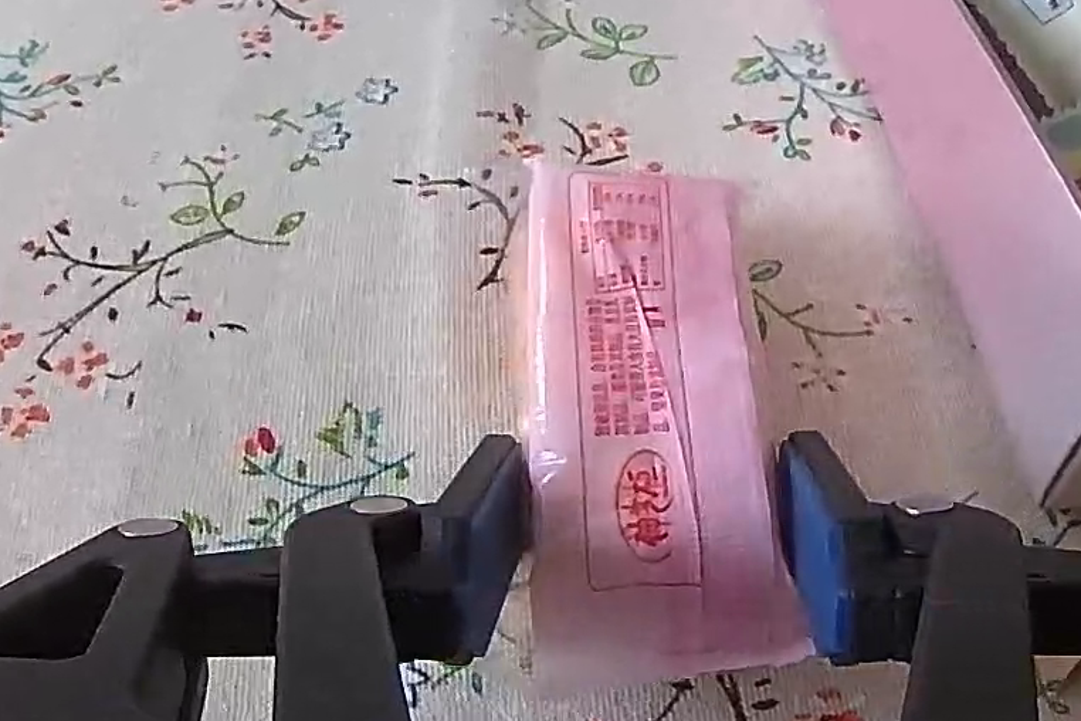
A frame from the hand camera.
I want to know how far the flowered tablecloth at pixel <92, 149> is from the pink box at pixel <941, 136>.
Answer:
Somewhere around 18.1 cm.
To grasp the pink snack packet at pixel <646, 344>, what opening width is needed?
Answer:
Close to 3.2 cm.
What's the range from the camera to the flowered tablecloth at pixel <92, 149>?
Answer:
Its depth is about 21.1 cm.
